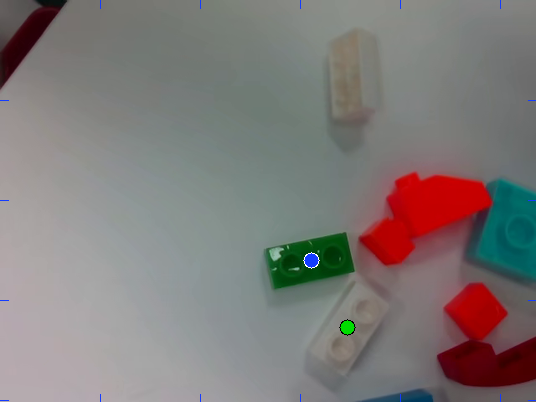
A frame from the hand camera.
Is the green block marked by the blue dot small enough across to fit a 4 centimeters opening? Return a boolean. true
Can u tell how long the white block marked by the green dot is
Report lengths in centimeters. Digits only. 3.2
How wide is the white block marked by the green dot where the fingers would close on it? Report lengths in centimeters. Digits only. 1.6
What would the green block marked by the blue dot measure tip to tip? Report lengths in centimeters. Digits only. 3.1
